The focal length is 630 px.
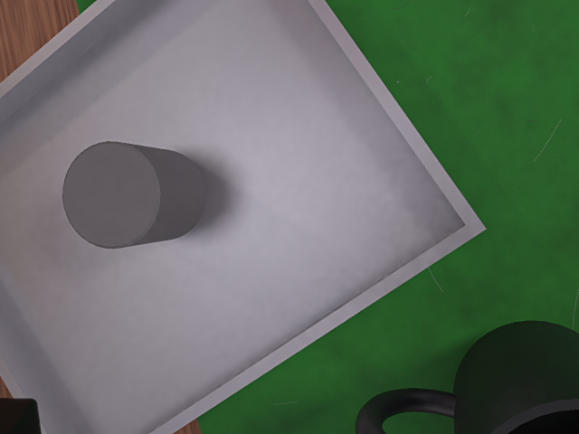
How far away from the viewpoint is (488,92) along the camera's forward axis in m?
0.280

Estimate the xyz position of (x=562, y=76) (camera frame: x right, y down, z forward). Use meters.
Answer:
(0.119, -0.062, 0.272)

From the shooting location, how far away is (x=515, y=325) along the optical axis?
273mm

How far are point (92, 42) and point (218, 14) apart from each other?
0.067 metres

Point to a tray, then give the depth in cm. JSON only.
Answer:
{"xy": [256, 240], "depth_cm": 30.6}

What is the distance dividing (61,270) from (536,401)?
0.246 metres

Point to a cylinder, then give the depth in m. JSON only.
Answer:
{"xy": [132, 194], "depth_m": 0.263}

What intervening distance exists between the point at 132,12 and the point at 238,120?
0.078 m

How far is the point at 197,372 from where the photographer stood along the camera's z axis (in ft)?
1.036

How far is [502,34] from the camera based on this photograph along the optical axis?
27.8cm

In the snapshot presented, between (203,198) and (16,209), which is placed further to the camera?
(16,209)

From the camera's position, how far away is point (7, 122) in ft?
1.105

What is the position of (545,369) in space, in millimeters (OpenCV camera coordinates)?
(83, 50, 204)

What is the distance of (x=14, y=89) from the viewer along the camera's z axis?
12.46 inches

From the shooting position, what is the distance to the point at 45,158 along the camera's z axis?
1.090 ft

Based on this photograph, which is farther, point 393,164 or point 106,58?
point 106,58

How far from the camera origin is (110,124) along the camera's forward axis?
0.322 meters

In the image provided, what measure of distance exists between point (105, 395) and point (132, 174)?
0.432ft
